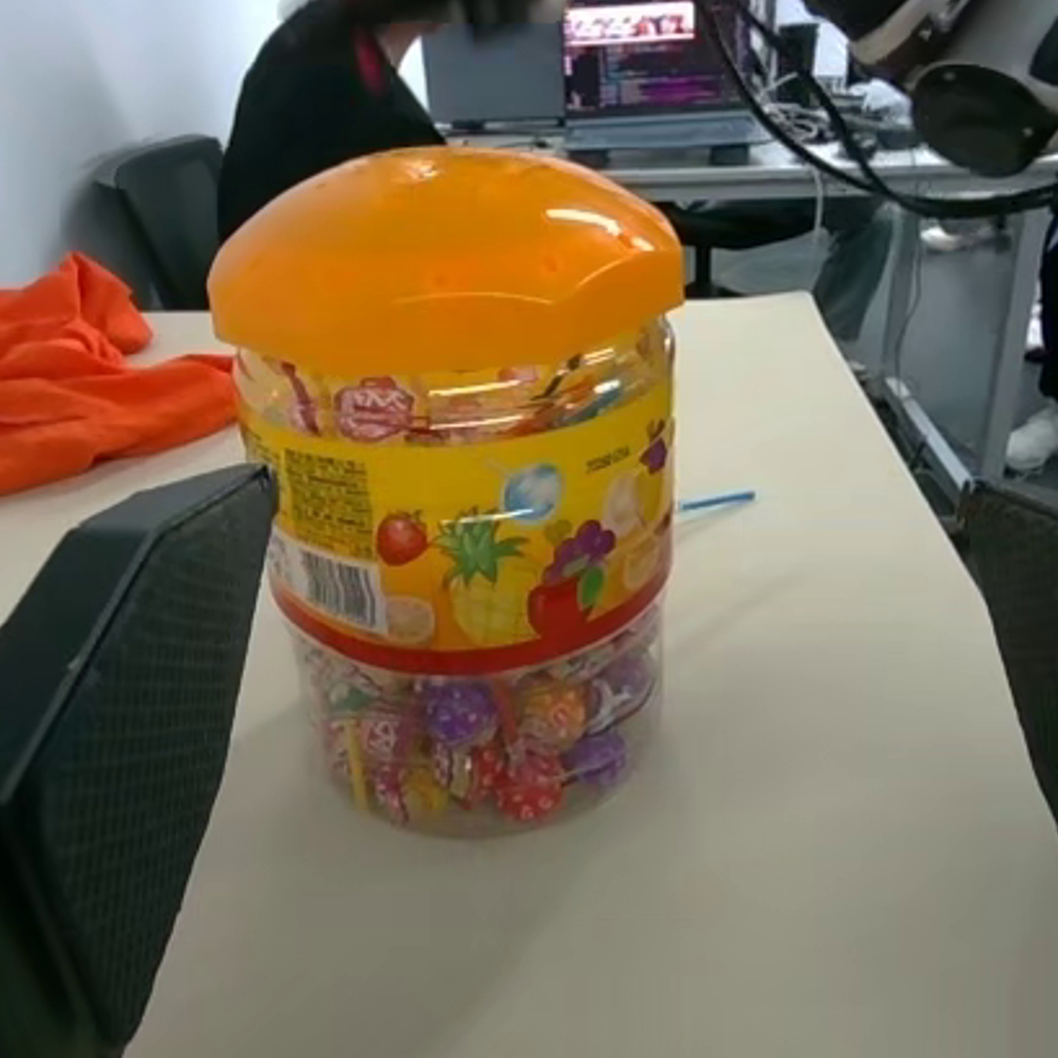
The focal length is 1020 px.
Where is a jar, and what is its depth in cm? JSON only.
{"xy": [453, 516], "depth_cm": 26.4}
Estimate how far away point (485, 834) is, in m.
0.310
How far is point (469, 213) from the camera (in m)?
0.259
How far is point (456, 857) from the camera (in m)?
0.306
